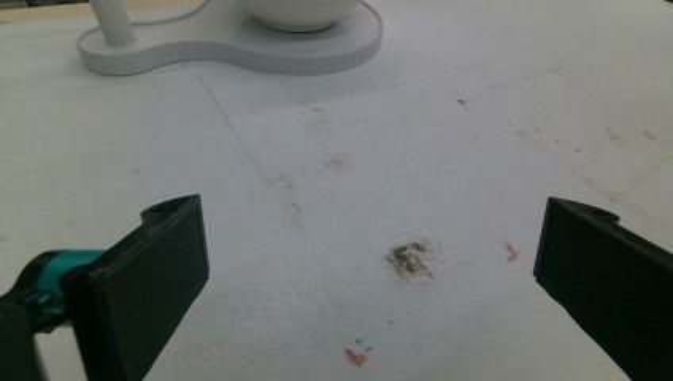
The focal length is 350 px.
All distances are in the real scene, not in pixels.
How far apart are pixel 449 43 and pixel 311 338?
1.039ft

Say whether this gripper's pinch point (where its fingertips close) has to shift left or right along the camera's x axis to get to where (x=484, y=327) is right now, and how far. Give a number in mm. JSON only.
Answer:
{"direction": "right", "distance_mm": 55}

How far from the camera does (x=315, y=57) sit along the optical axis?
27.1 cm

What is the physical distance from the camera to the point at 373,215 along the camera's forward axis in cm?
18.7

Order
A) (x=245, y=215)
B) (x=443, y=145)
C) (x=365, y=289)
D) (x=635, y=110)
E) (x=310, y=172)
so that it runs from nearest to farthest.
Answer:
(x=365, y=289)
(x=245, y=215)
(x=310, y=172)
(x=443, y=145)
(x=635, y=110)

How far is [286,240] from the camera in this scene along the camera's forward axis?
0.171m

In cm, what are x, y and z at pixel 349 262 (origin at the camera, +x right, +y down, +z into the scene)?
(0.6, 3.5, 16.6)

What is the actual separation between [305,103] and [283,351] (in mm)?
171

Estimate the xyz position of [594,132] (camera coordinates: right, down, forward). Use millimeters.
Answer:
(197, -45, 261)

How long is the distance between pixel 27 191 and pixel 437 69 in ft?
0.987

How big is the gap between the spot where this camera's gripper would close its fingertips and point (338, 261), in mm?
59

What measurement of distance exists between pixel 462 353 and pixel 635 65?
38.4 cm

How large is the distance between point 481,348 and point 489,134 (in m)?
0.157

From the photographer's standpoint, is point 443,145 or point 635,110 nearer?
point 443,145

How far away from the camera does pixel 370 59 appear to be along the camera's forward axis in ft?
1.001

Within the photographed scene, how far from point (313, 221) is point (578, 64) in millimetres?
331

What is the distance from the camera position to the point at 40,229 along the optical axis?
0.162 m

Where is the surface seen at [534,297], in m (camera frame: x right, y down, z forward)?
(0.093, 0.051, 0.162)

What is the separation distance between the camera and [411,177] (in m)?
0.210

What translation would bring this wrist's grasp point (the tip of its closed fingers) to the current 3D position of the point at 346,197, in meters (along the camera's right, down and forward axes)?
(-0.004, -0.004, 0.080)

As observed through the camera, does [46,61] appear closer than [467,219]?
No

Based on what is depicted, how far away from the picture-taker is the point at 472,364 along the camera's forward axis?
5.48 inches

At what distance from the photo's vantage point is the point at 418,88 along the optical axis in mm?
281

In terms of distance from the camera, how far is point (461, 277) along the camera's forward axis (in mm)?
166

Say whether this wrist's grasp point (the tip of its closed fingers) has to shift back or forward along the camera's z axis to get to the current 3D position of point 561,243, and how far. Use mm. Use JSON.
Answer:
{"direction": "back", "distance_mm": 29}

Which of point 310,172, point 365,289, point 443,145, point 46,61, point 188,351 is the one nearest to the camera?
point 188,351

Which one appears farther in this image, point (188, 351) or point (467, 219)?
point (467, 219)
